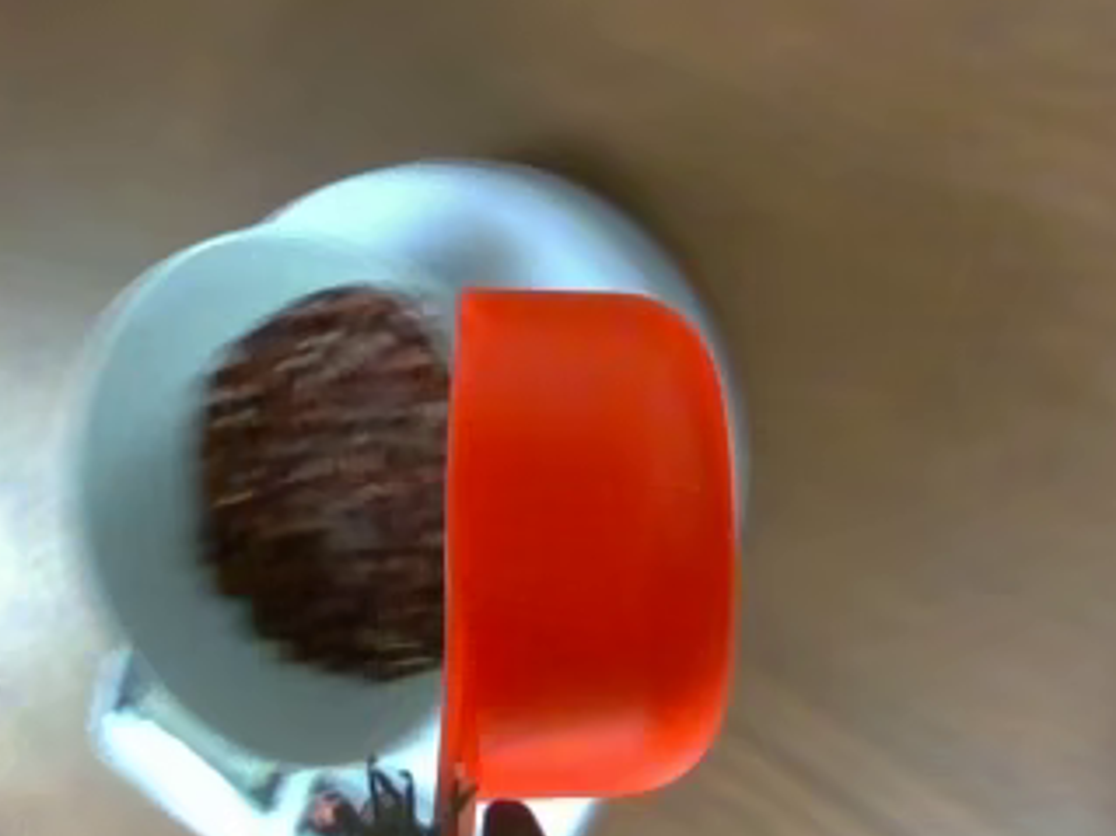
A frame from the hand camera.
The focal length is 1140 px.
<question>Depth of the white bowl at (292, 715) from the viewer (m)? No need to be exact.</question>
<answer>The depth is 0.27 metres.</answer>
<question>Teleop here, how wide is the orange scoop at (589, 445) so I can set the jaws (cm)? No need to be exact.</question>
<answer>3 centimetres or so.</answer>
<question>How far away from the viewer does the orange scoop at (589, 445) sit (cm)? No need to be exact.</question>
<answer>The camera is 10 centimetres from the orange scoop at (589, 445).</answer>
